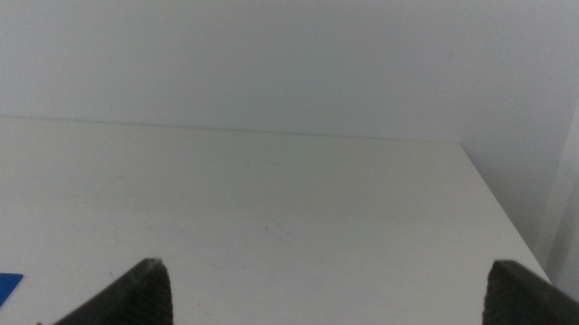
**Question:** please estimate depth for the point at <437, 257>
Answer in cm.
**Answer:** 44 centimeters

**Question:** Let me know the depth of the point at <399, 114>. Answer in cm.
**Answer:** 66 centimeters

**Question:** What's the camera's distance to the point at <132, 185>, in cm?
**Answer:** 52 centimeters

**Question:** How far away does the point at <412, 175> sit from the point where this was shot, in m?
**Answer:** 0.58 meters

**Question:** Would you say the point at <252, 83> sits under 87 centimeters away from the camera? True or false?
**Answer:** true

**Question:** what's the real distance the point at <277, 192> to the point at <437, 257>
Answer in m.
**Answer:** 0.17 meters

